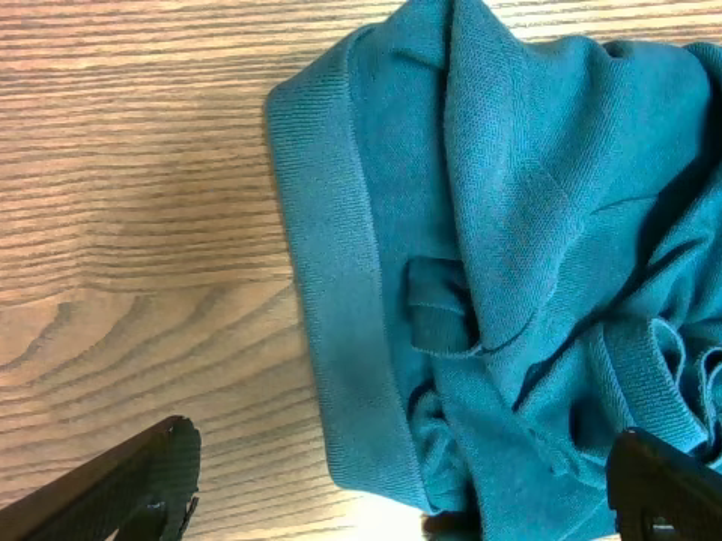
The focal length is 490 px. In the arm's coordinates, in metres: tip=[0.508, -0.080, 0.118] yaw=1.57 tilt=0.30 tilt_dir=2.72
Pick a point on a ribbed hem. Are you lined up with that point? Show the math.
Ribbed hem: at (361, 301)
Going straight down, the gripper lands at: (372, 304)
Error right in the image ≈ -0.004 m
Error up in the image ≈ 0.002 m
Image right, in the arm's axes = (cos(yaw), sin(yaw)) = (cos(1.57), sin(1.57)) = (0.001, 1.000)
Image up, in the arm's axes = (-sin(yaw), cos(yaw)) = (-1.000, 0.001)
Move = error right × image right + error up × image up = -0.004 × (0.001, 1.000) + 0.002 × (-1.000, 0.001) = (-0.002, -0.004) m
Target = tip + move = (0.508, -0.080) + (-0.002, -0.004) = (0.506, -0.084) m
Distance to move = √((-0.002)² + (-0.004)²) = 0.004 m
Lined up (within 0.02 m)? 0.004 < 0.02, so yes
